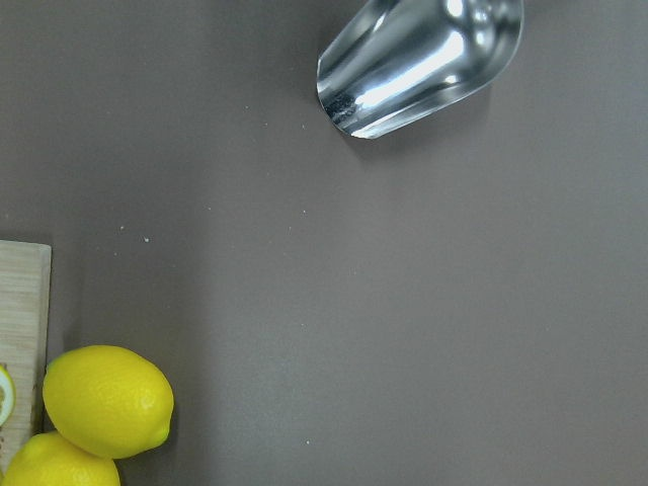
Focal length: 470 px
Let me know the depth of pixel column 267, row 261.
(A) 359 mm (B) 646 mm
A
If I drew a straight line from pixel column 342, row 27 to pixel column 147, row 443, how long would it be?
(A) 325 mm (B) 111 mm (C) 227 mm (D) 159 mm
A
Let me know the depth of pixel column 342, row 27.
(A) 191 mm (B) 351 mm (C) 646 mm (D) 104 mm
B
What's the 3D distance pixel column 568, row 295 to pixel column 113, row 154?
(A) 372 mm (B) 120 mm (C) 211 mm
A
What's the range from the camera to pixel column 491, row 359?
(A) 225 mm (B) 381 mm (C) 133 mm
B
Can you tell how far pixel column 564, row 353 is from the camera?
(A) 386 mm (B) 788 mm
A
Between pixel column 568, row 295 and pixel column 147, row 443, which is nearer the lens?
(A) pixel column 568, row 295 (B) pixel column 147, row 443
B
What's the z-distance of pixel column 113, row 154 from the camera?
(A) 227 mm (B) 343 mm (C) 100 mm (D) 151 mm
B
